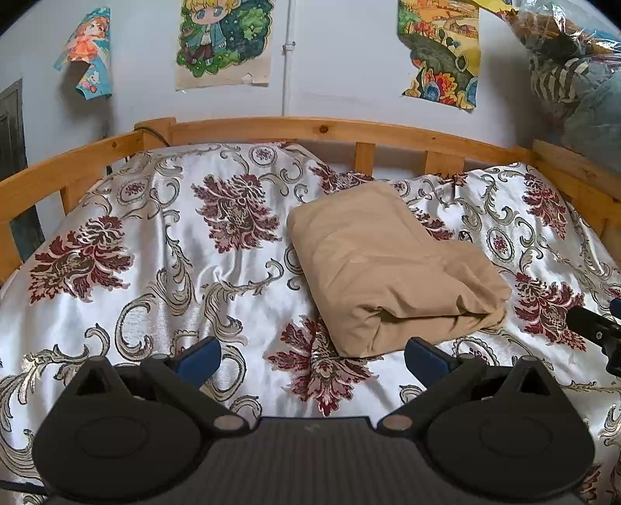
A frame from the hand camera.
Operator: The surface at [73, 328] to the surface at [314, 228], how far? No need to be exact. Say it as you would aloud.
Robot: thirty centimetres
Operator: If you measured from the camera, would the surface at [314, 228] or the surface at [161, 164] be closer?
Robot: the surface at [314, 228]
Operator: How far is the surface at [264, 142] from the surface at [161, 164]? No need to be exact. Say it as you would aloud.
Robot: twenty-eight centimetres
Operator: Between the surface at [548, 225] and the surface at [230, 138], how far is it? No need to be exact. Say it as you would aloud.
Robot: seventy-six centimetres
